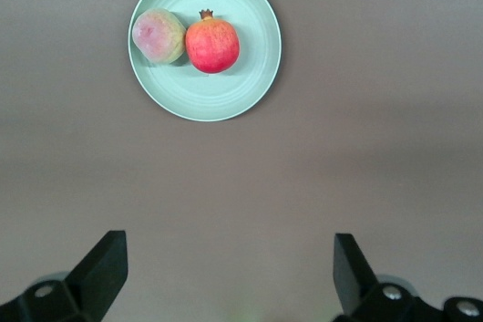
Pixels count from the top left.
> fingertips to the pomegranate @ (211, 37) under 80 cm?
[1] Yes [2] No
1
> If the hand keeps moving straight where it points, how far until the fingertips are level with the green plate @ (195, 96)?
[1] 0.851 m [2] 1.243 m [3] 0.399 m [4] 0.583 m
3
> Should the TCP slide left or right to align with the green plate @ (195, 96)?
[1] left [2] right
1
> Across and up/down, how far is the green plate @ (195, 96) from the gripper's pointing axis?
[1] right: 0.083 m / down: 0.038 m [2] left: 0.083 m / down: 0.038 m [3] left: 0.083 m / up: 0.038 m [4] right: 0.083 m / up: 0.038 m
3
